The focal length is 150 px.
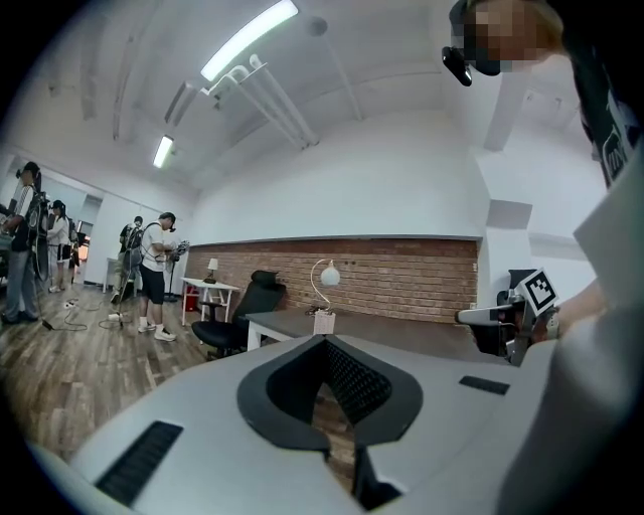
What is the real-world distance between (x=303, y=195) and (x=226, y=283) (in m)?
1.837

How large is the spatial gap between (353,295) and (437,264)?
774mm

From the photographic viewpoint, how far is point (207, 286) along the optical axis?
167.5cm

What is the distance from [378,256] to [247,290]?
149.6cm

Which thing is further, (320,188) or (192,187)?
(192,187)

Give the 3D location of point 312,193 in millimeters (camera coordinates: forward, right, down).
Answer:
(1633, -116, -716)

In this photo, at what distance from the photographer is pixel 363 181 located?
1387 millimetres

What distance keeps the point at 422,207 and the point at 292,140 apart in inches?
70.92

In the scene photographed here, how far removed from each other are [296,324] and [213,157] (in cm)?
368.1

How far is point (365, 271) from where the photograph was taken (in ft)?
4.413

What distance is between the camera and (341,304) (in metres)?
1.377

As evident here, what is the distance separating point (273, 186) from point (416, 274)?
6.709 feet

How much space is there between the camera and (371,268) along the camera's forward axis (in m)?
1.327

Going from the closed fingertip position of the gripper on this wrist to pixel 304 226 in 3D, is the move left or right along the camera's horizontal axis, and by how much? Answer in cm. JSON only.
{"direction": "left", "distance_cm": 20.2}

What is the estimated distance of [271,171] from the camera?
2101 mm

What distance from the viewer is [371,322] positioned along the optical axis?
0.980 m

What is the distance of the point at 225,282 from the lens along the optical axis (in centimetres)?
224.4

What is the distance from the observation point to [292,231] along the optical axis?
1640 mm

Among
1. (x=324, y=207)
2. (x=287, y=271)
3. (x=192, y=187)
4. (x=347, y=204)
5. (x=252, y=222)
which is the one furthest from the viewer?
(x=192, y=187)

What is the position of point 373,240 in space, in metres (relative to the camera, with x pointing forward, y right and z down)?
(1.366, 0.474, -0.150)

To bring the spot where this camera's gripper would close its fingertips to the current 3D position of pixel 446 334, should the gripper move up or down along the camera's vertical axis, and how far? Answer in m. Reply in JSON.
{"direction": "down", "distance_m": 0.399}

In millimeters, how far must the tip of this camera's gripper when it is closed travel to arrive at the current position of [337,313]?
1154

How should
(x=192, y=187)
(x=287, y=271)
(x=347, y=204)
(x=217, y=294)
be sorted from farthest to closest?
(x=192, y=187) > (x=217, y=294) > (x=287, y=271) > (x=347, y=204)

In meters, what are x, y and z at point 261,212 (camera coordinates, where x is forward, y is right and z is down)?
(1.972, -0.850, -0.614)

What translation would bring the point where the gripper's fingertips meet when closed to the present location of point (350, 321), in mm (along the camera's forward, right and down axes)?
(849, 178, 376)

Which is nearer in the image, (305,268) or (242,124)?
(305,268)
